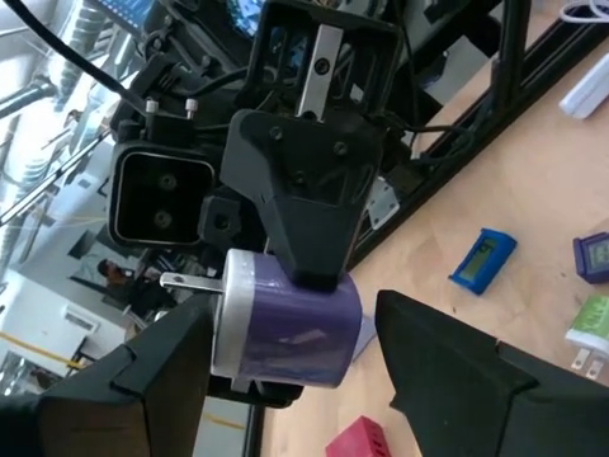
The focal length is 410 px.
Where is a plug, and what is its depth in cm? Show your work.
Pixel: (602, 80)
Edges: (585, 75), (606, 97)
Size in pixels = √((606 − 585)² + (97 − 75)²) = 30 px
Actual size ≈ 2.7 cm
Distance = focal length × actual size ÷ size in pixels = 410 × 2.7 ÷ 30 = 36.9 cm
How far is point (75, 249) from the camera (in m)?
4.979
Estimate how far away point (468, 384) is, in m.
0.067
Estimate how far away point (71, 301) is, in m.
4.863
